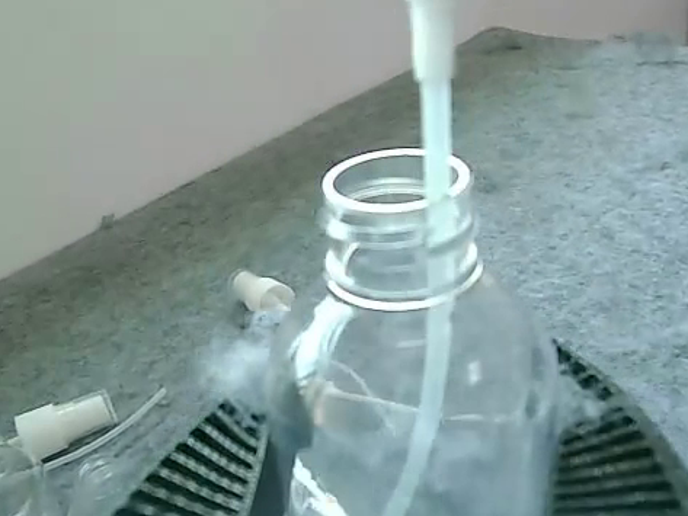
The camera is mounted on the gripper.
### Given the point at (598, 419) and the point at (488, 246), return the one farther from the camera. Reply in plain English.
Comparing the point at (488, 246) and the point at (598, 419), the more distant object is the point at (488, 246).

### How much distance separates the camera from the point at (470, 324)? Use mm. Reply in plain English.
The camera is separated from the point at (470, 324) by 98 mm.

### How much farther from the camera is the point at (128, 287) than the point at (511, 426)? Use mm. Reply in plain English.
Relative to the camera, the point at (128, 287) is deeper than the point at (511, 426) by 317 mm.

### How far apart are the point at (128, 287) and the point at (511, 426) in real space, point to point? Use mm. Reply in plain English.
The 3D distance between the point at (128, 287) and the point at (511, 426) comes to 356 mm.

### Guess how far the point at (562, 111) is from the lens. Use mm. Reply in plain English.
The range from the camera to the point at (562, 111) is 515 mm.

